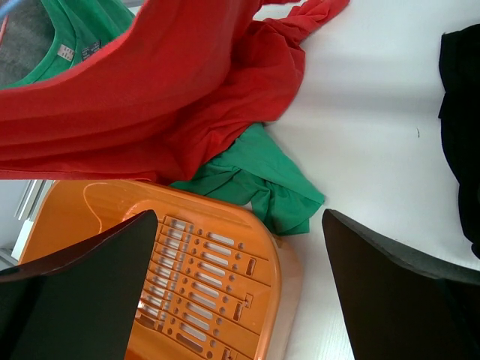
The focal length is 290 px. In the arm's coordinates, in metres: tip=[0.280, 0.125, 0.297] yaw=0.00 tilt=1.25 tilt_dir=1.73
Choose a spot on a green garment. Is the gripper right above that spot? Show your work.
Green garment: at (252, 172)
Going straight down, the gripper lands at: (330, 258)
Offset right in the image: about -0.094 m
Offset up in the image: about 0.124 m
Image right, in the arm's axes = (cos(yaw), sin(yaw)) = (cos(0.00), sin(0.00)) = (1.000, 0.000)
Image up, in the arm's axes = (-sin(yaw), cos(yaw)) = (0.000, 1.000)
Move = offset right * image right + offset up * image up = -0.094 * (1.000, 0.000) + 0.124 * (0.000, 1.000) = (-0.094, 0.124) m
New position = tip + move = (0.280, 0.125) + (-0.094, 0.124) = (0.186, 0.249) m
Distance to move = sqrt((-0.094)^2 + 0.124^2) = 0.156 m
Lined up (within 0.02 m)? 0.156 >= 0.02, so no
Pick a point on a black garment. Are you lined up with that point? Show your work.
Black garment: at (459, 115)
Going straight down, the gripper lands at: (330, 258)
Offset right in the image: about 0.176 m
Offset up in the image: about 0.164 m
Image right, in the arm's axes = (cos(yaw), sin(yaw)) = (cos(0.00), sin(0.00)) = (1.000, 0.000)
Image up, in the arm's axes = (-sin(yaw), cos(yaw)) = (0.000, 1.000)
Move = offset right * image right + offset up * image up = 0.176 * (1.000, 0.000) + 0.164 * (0.000, 1.000) = (0.176, 0.164) m
New position = tip + move = (0.280, 0.125) + (0.176, 0.164) = (0.456, 0.289) m
Distance to move = sqrt(0.176^2 + 0.164^2) = 0.241 m
Lined up (within 0.02 m)? 0.241 >= 0.02, so no
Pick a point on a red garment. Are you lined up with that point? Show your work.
Red garment: at (167, 95)
Going straight down, the gripper lands at: (330, 258)
Offset right in the image: about -0.103 m
Offset up in the image: about 0.142 m
Image right, in the arm's axes = (cos(yaw), sin(yaw)) = (cos(0.00), sin(0.00)) = (1.000, 0.000)
Image up, in the arm's axes = (-sin(yaw), cos(yaw)) = (0.000, 1.000)
Move = offset right * image right + offset up * image up = -0.103 * (1.000, 0.000) + 0.142 * (0.000, 1.000) = (-0.103, 0.142) m
New position = tip + move = (0.280, 0.125) + (-0.103, 0.142) = (0.177, 0.267) m
Distance to move = sqrt((-0.103)^2 + 0.142^2) = 0.175 m
Lined up (within 0.02 m)? 0.175 >= 0.02, so no
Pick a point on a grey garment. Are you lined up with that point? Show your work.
Grey garment: at (27, 41)
Going straight down, the gripper lands at: (330, 258)
Offset right in the image: about -0.327 m
Offset up in the image: about 0.278 m
Image right, in the arm's axes = (cos(yaw), sin(yaw)) = (cos(0.00), sin(0.00)) = (1.000, 0.000)
Image up, in the arm's axes = (-sin(yaw), cos(yaw)) = (0.000, 1.000)
Move = offset right * image right + offset up * image up = -0.327 * (1.000, 0.000) + 0.278 * (0.000, 1.000) = (-0.327, 0.278) m
New position = tip + move = (0.280, 0.125) + (-0.327, 0.278) = (-0.047, 0.403) m
Distance to move = sqrt((-0.327)^2 + 0.278^2) = 0.429 m
Lined up (within 0.02 m)? 0.429 >= 0.02, so no
